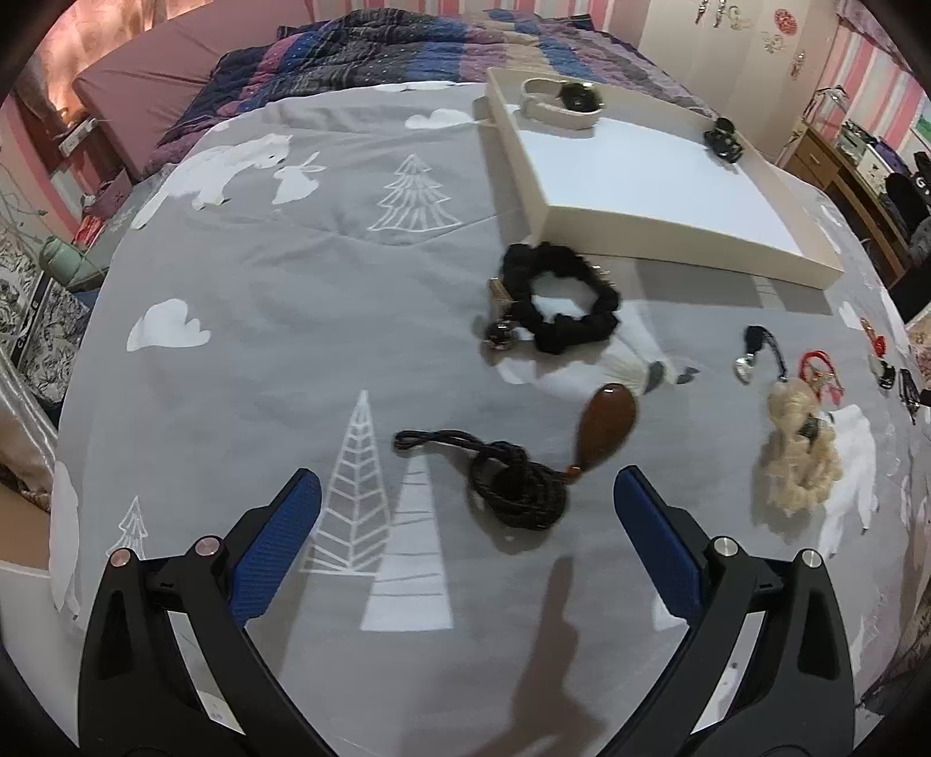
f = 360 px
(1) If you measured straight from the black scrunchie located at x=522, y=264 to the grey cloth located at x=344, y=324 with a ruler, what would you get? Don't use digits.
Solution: Four inches.
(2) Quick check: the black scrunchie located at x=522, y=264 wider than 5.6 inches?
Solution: No.
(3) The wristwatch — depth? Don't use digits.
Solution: Ten inches.
